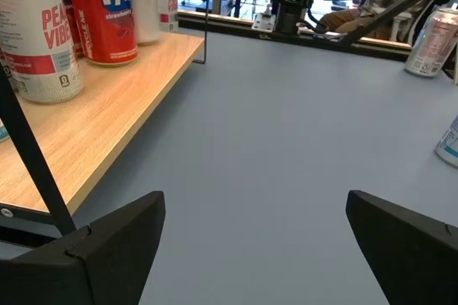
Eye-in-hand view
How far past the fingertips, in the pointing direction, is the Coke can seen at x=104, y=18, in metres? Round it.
0.26 metres.

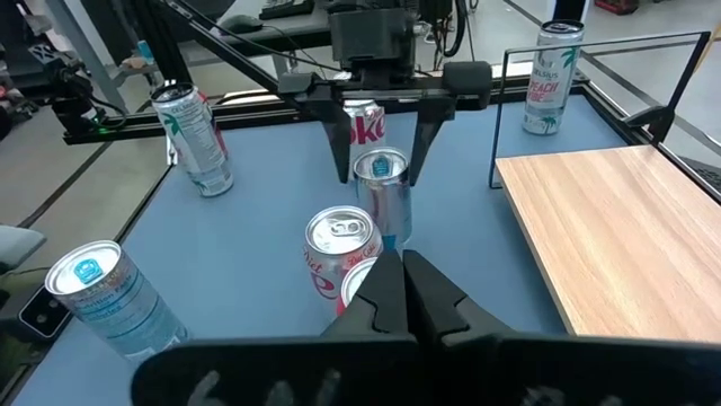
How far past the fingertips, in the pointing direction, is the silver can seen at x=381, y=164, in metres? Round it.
0.23 metres.

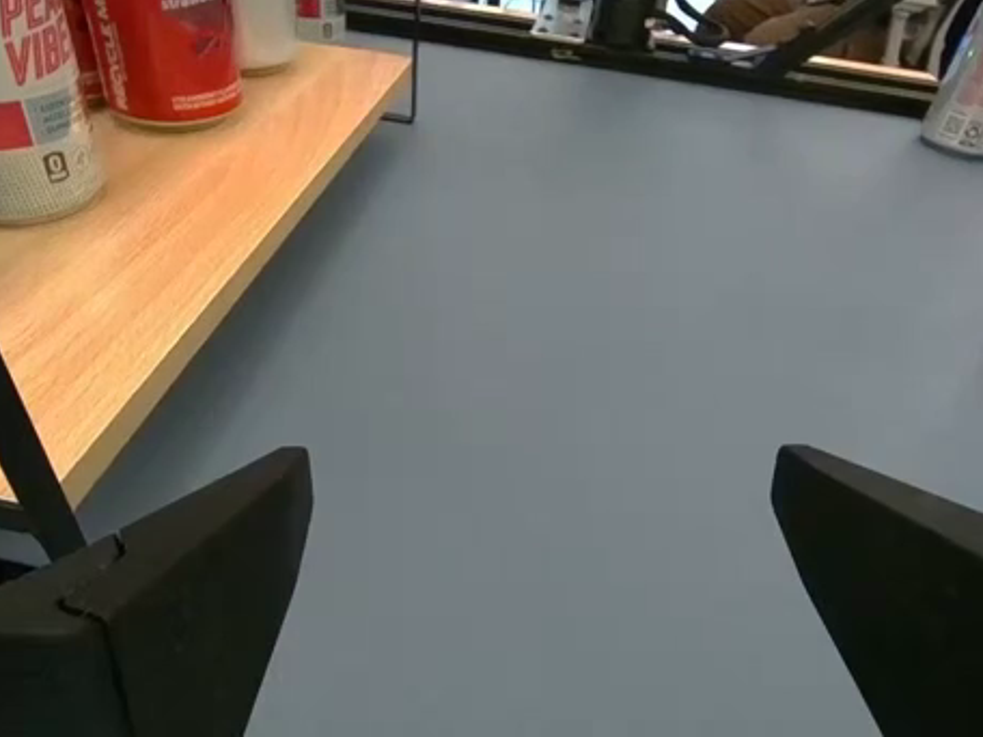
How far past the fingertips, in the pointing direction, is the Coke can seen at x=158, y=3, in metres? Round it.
0.26 metres.

